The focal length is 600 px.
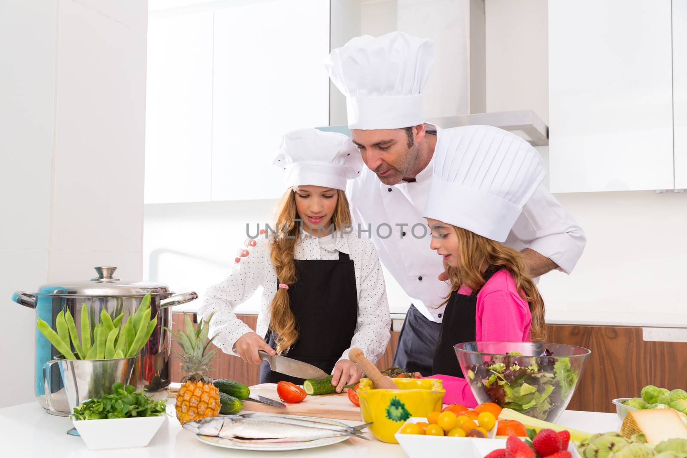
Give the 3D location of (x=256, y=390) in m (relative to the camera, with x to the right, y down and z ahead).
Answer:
(-0.18, 0.33, 1.23)

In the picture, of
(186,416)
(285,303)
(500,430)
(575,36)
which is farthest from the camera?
(575,36)

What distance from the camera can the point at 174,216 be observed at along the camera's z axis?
349 cm

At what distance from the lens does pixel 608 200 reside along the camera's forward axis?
2615 millimetres

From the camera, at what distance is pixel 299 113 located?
281 cm

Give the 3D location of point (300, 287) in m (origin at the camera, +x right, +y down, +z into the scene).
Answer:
(-0.12, 0.16, 1.63)

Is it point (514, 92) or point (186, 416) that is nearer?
point (186, 416)

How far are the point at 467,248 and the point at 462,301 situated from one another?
113 mm

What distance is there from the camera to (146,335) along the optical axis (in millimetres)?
962

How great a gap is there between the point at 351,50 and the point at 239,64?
1514mm

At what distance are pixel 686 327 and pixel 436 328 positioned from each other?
0.98m

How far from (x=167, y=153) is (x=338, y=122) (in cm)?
91

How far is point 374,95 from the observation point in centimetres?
157

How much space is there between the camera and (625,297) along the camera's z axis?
260 centimetres

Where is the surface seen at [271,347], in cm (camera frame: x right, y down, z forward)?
(-19, 31, 158)

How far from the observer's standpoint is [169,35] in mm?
3061

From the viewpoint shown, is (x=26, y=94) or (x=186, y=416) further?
(x=26, y=94)

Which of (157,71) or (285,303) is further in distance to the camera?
(157,71)

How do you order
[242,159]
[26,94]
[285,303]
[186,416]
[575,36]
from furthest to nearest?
1. [242,159]
2. [575,36]
3. [285,303]
4. [26,94]
5. [186,416]

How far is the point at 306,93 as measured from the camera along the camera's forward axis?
281 centimetres

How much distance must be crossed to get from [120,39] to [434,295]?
1079 millimetres

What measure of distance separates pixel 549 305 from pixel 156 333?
6.91 ft

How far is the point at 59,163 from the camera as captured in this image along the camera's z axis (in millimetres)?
1339
